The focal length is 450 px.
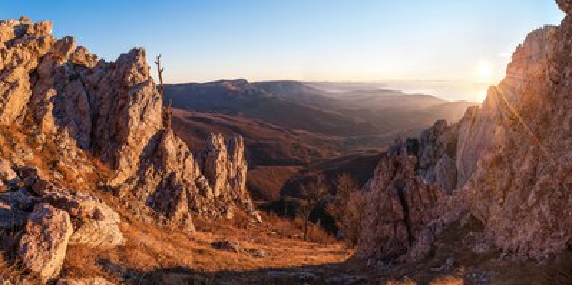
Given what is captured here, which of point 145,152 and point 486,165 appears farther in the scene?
point 145,152

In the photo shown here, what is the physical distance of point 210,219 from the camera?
5370 centimetres

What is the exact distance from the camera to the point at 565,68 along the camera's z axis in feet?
59.8

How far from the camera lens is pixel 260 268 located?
25.5 metres

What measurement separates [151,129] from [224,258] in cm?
2510

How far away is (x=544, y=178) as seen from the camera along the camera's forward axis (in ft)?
54.8

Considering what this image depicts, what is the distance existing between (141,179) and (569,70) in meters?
38.1

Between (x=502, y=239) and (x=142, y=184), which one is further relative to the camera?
(x=142, y=184)

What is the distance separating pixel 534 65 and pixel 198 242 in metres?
25.1

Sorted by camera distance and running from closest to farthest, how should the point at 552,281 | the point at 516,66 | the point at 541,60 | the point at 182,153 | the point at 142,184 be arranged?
the point at 552,281, the point at 541,60, the point at 516,66, the point at 142,184, the point at 182,153

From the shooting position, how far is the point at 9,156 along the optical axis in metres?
28.8

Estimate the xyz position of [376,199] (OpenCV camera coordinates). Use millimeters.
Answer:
(6699, 4259, 32787)

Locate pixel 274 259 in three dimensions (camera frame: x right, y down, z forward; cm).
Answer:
(-80, 841, 3184)

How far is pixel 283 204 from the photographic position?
79.3 m

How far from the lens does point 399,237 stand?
2855 cm

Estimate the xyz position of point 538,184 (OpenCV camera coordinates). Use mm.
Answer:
(9777, 1617, 16944)

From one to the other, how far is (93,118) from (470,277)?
38159mm

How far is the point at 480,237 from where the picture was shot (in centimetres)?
2023

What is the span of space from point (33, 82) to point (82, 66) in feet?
22.5

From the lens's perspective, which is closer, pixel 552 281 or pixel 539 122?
pixel 552 281

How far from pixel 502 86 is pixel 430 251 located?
1156cm

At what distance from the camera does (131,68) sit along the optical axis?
4701 centimetres

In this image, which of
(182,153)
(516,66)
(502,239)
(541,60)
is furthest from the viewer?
(182,153)
